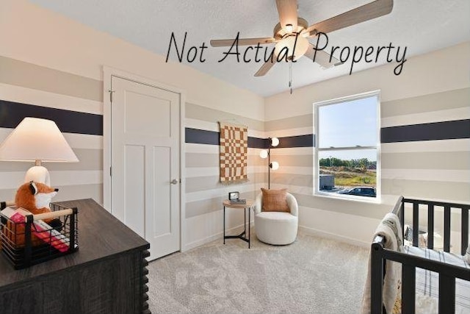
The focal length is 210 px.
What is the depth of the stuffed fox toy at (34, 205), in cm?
77.9
